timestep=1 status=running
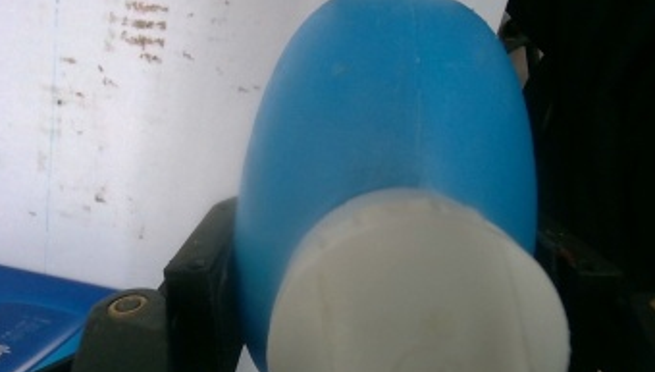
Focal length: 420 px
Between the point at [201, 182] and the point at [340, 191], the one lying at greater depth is the point at [201, 182].
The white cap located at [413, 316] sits 2.0 inches from the camera.
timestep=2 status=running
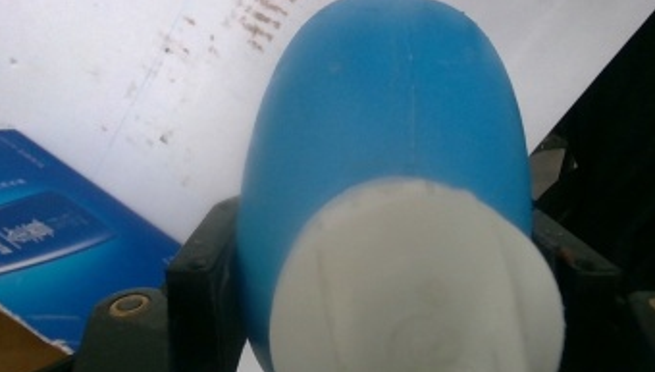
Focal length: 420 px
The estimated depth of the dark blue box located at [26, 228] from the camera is 11.5 inches.
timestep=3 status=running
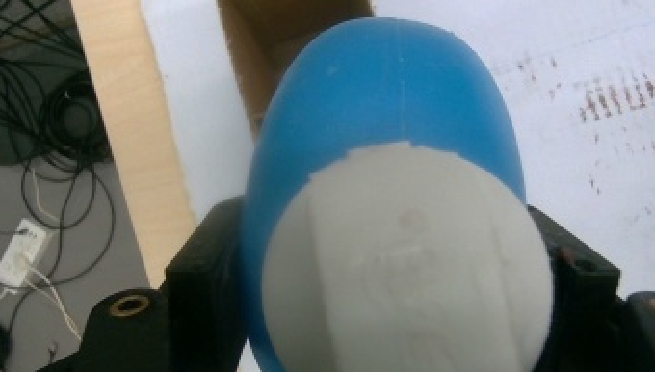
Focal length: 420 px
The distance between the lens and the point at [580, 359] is 2.9 inches.
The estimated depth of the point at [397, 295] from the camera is 2.0 inches.
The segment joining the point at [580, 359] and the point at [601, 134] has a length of 16.5 inches.
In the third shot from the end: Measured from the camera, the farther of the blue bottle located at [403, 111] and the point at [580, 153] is the point at [580, 153].
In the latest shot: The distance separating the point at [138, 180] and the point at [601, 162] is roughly 19.3 inches.
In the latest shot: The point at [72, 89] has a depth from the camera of 43.3 inches.
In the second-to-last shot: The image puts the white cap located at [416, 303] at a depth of 2.0 inches.
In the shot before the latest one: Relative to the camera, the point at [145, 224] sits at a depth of 15.0 inches.
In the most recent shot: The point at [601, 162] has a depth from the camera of 16.3 inches.
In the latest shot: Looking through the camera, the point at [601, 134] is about 16.3 inches away.
